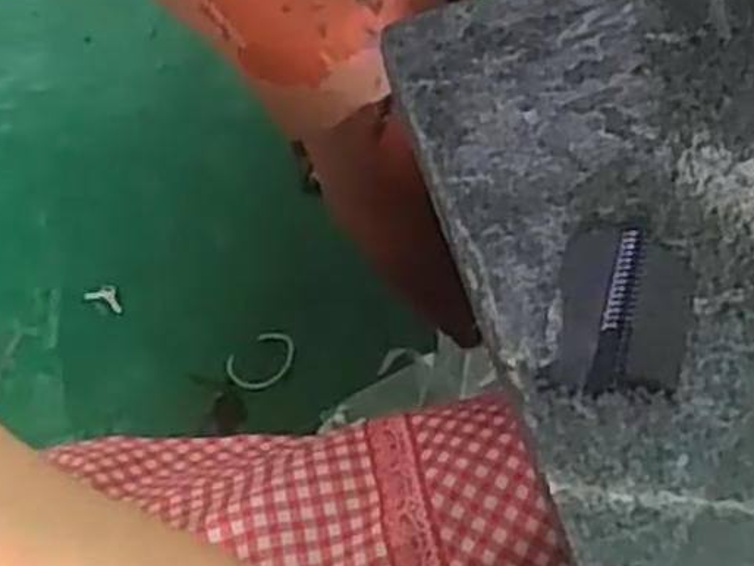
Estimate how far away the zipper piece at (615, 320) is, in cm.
22.9
